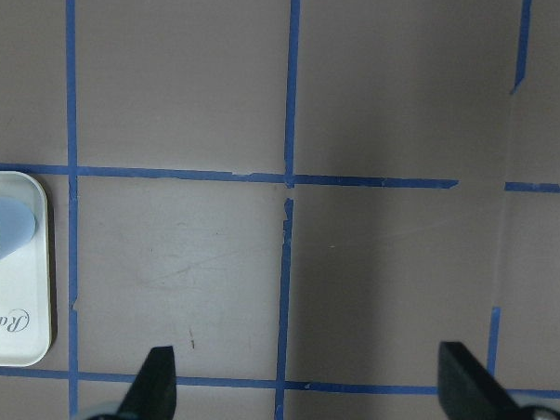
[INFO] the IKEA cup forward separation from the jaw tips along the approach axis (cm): 25
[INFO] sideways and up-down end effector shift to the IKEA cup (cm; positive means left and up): 27, 0
